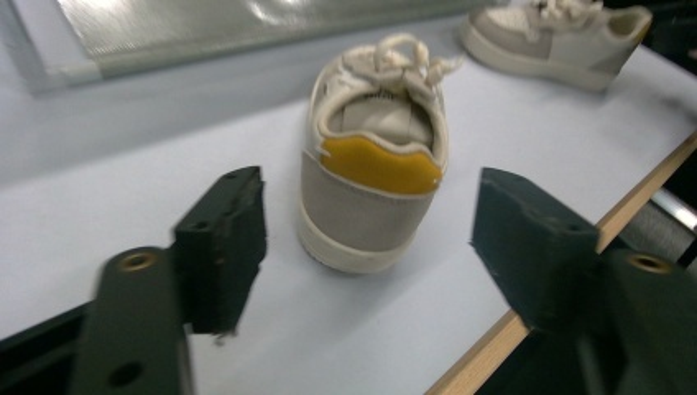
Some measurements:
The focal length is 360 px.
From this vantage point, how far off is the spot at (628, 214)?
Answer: The camera is 252 millimeters from the spot at (628, 214).
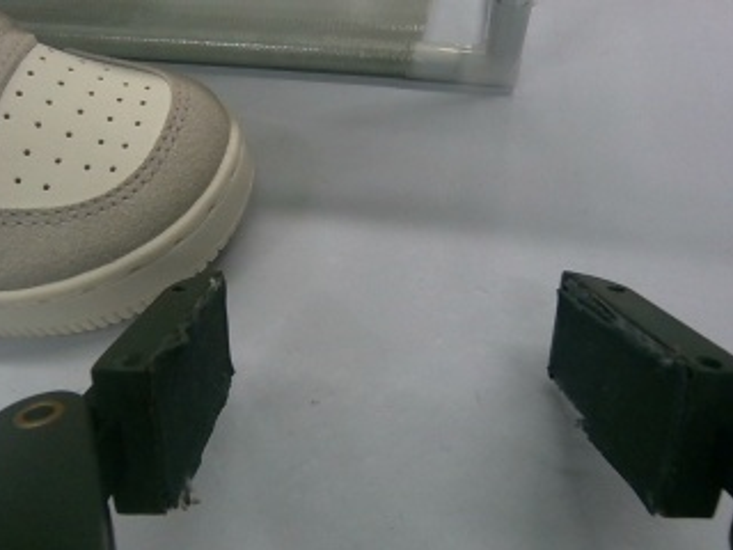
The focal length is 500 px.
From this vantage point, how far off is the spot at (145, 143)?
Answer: The camera is 107 millimeters from the spot at (145, 143).
